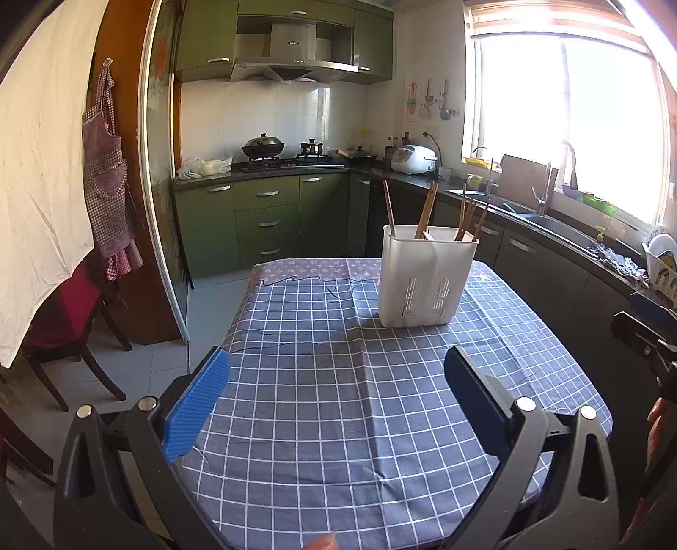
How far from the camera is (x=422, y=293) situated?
1.277ft

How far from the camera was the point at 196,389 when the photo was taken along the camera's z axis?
78 millimetres

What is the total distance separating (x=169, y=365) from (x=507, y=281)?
1.68 metres

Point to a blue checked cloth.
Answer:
(364, 381)

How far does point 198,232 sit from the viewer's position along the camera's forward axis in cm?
160.2

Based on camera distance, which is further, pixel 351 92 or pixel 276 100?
pixel 351 92

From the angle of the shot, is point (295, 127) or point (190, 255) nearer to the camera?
point (190, 255)

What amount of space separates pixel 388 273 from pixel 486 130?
1.73 metres

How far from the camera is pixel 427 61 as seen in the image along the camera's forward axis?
4.727ft

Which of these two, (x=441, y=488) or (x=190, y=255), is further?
(x=190, y=255)

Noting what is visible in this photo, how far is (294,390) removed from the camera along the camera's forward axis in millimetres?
310

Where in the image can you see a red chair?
[64,322]

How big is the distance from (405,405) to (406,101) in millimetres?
2289

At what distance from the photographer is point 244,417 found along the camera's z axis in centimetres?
26.7

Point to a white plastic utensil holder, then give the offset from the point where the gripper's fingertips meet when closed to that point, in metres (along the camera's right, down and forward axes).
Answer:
(425, 277), offset (0.134, -0.034, 0.243)

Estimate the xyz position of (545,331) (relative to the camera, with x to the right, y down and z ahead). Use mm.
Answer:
(424, 111, 394)

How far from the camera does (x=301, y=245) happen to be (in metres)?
2.01

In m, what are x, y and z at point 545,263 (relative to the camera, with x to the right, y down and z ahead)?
(0.760, -0.050, 0.722)

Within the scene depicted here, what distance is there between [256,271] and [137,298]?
1.01 metres

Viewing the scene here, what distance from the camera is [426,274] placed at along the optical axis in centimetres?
37.1
